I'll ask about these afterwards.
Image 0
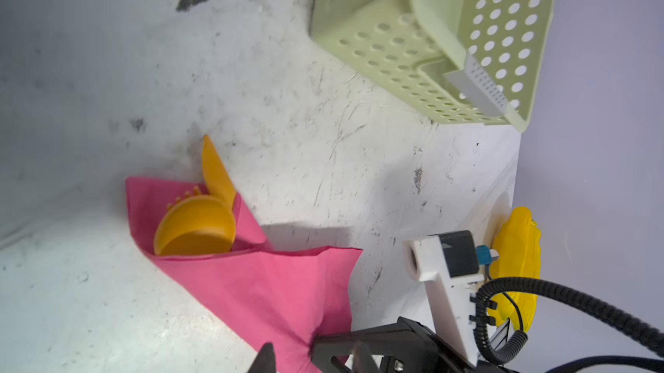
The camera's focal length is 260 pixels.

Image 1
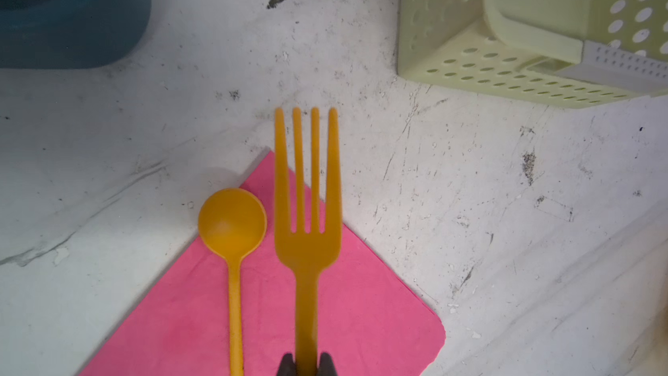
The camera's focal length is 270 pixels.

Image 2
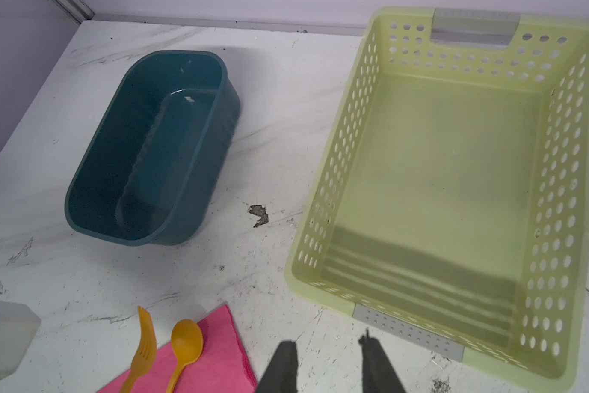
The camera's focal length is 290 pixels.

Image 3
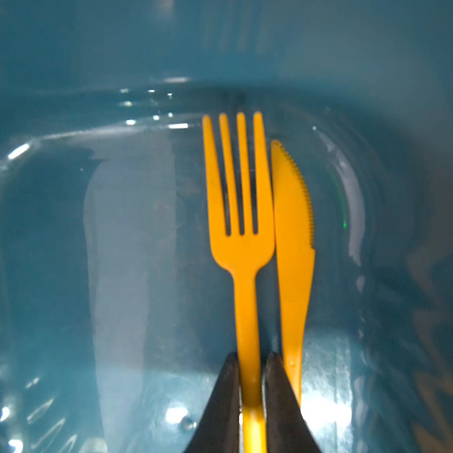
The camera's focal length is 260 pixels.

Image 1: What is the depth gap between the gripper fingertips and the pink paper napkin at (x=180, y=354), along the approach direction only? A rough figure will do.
~0.06 m
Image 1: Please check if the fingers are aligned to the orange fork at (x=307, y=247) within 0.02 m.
no
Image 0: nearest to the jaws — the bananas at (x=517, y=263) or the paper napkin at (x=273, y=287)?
the paper napkin
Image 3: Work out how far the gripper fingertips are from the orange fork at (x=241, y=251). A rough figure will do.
~0.04 m
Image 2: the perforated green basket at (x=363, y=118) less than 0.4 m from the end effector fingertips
yes
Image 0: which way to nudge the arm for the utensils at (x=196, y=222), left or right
left
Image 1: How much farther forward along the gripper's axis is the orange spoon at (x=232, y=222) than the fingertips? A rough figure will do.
~0.09 m
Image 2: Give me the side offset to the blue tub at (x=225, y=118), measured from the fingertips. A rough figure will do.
left 0.12 m
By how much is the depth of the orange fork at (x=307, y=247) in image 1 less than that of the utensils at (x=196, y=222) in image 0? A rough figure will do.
0.04 m
